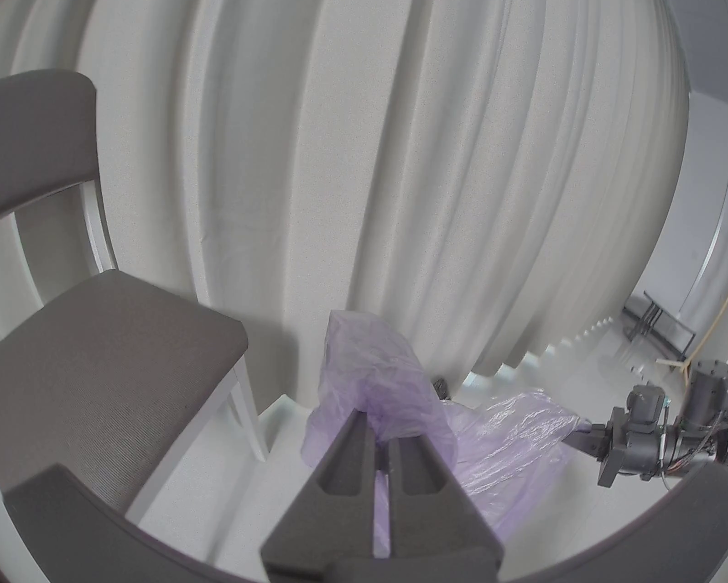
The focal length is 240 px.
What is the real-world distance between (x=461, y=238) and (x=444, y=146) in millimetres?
185

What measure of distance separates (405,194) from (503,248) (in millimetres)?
268

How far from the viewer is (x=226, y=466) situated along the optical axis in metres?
0.466

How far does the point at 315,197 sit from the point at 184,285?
11.69 inches

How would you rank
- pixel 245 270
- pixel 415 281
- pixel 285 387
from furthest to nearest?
pixel 285 387
pixel 415 281
pixel 245 270

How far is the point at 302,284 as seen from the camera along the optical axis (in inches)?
18.03

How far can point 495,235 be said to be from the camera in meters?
0.482

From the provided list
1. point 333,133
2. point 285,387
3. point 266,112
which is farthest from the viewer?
point 285,387

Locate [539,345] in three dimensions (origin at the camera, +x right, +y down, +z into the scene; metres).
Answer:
(0.861, 0.277, 0.977)

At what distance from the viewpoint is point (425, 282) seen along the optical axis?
0.445m

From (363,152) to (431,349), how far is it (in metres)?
0.497

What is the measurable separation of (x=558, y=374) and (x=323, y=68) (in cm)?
149.5

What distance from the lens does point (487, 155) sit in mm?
359

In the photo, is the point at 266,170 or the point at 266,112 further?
the point at 266,170

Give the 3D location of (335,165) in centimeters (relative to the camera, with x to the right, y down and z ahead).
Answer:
(-4.5, -19.3, 33.4)

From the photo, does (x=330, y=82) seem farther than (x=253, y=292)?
No

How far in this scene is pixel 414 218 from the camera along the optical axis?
419mm

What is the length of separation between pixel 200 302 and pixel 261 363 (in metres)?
0.223

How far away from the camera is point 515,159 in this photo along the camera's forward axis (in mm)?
398

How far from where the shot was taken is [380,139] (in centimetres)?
29.4

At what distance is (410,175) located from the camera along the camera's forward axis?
0.404 metres

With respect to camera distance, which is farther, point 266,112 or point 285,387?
point 285,387

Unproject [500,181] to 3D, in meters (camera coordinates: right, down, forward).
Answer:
(0.265, -0.213, 0.388)
